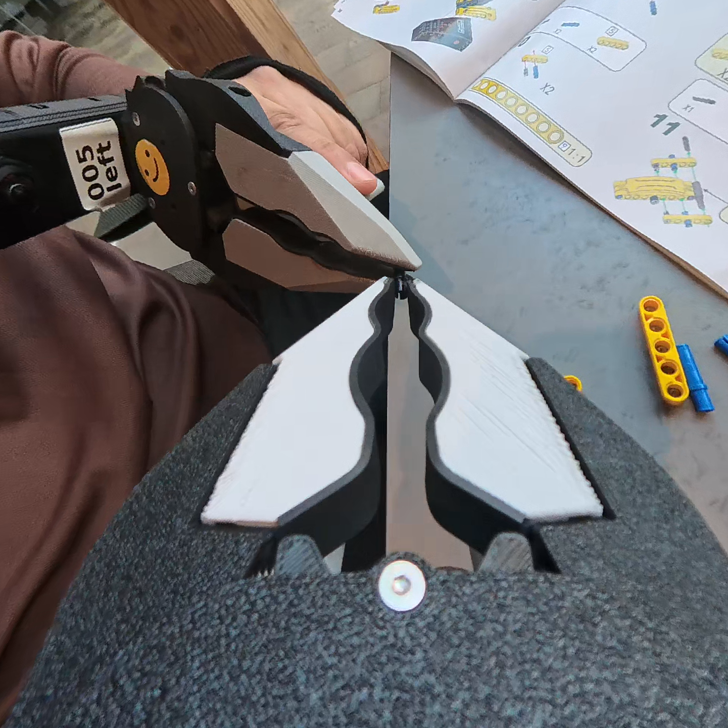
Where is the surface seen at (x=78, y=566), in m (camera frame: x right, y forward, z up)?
(-0.148, 0.244, -0.104)

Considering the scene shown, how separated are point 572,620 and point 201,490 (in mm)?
57

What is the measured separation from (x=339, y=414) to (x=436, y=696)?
47 millimetres

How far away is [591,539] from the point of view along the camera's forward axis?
0.06 meters

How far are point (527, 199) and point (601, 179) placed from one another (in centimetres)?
3.3

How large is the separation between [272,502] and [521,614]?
3.9 centimetres

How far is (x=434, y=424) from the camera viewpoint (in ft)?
0.26

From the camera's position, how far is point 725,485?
123 millimetres

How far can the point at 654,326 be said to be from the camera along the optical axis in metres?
0.14

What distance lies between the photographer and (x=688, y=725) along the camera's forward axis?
1.64 inches

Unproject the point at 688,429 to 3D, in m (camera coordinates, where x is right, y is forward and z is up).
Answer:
(0.112, 0.132, -0.022)

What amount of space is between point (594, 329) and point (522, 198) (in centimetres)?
7.6

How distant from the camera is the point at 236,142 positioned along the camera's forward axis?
163 millimetres

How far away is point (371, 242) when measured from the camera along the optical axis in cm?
15.1

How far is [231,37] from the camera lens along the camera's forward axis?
0.69m

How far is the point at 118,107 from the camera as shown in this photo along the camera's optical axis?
0.20 metres

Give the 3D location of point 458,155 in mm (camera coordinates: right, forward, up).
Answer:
(54, 213, 118)
